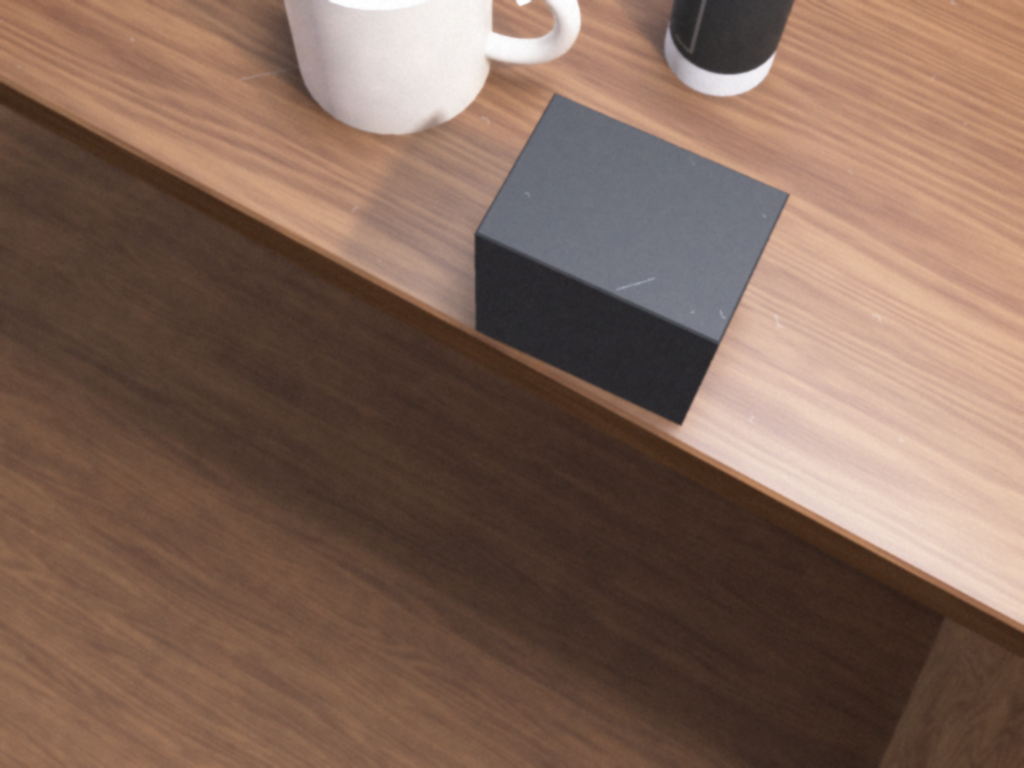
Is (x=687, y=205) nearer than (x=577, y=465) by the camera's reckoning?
Yes

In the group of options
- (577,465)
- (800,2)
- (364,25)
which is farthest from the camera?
(577,465)

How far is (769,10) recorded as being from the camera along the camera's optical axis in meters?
0.473

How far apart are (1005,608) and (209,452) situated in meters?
0.877

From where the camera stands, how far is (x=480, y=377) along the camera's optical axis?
122.1 cm

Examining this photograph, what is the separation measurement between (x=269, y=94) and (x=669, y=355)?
0.709ft

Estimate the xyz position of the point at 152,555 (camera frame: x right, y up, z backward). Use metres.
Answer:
(-0.335, -0.160, -1.151)

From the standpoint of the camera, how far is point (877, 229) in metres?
0.502

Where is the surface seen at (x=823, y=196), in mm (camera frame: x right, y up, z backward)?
(128, 77, -507)

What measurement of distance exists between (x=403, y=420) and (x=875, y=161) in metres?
0.747

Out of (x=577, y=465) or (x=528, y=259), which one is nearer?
(x=528, y=259)

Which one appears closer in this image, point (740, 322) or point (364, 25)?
point (364, 25)

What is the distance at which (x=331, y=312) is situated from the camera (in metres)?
1.243

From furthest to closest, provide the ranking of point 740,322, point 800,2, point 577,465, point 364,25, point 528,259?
point 577,465 > point 800,2 > point 740,322 > point 364,25 > point 528,259

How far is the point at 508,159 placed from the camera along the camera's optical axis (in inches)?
20.09

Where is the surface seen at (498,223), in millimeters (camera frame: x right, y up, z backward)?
(-4, 53, -407)

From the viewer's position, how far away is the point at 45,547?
1.152 meters

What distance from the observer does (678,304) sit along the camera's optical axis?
39.8 centimetres

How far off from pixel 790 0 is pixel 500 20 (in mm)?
127

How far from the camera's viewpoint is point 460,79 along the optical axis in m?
0.497

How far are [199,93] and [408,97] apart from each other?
0.095 meters

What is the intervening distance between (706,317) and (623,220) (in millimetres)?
43

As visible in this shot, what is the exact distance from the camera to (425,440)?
3.927 feet
